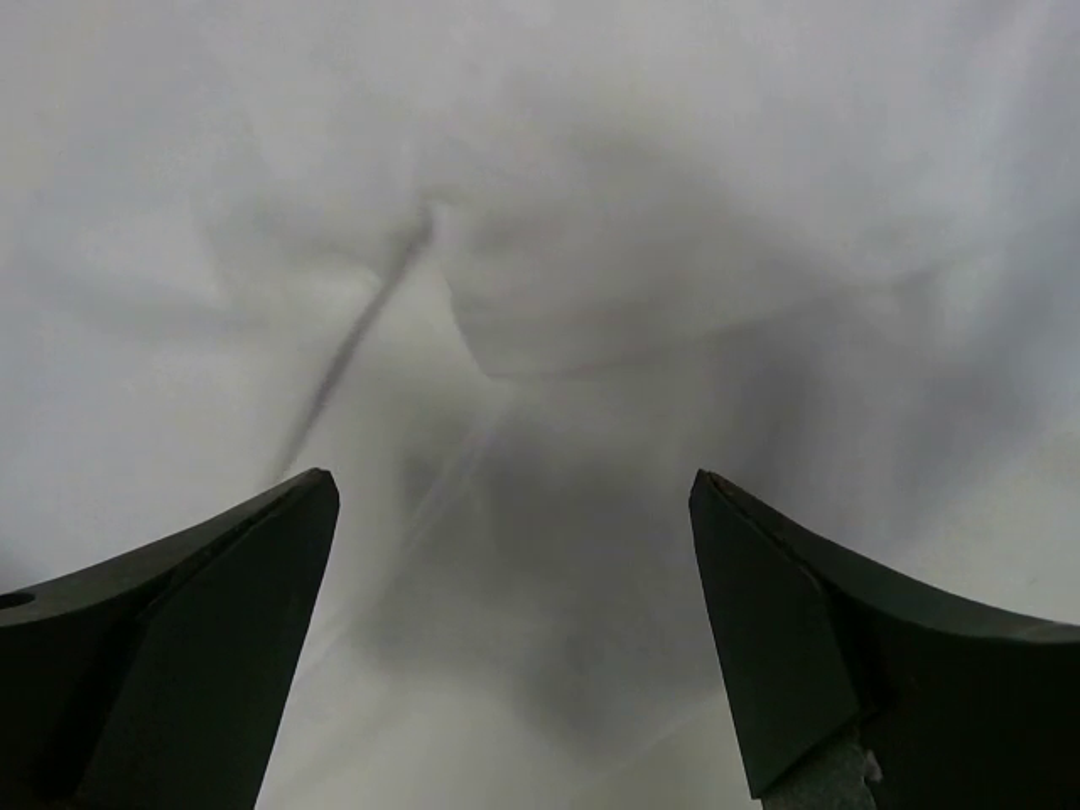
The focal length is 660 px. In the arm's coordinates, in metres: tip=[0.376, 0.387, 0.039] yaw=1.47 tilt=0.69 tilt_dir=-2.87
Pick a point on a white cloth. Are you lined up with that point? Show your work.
White cloth: at (755, 240)
Going straight down, the gripper lands at: (538, 461)
Offset right in the picture ≈ 0.049 m
Offset up in the picture ≈ 0.055 m
Picture right, in the arm's axes = (cos(yaw), sin(yaw)) = (cos(1.47), sin(1.47)) = (0.101, 0.995)
Picture up, in the arm's axes = (-sin(yaw), cos(yaw)) = (-0.995, 0.101)
Move = offset right × picture right + offset up × picture up = 0.049 × (0.101, 0.995) + 0.055 × (-0.995, 0.101) = (-0.050, 0.054) m
New position = tip + move = (0.376, 0.387) + (-0.050, 0.054) = (0.326, 0.441) m
Length of the move = √((-0.050)² + 0.054²) = 0.074 m
Lined up (within 0.02 m)? 0.074 ≥ 0.02, so no
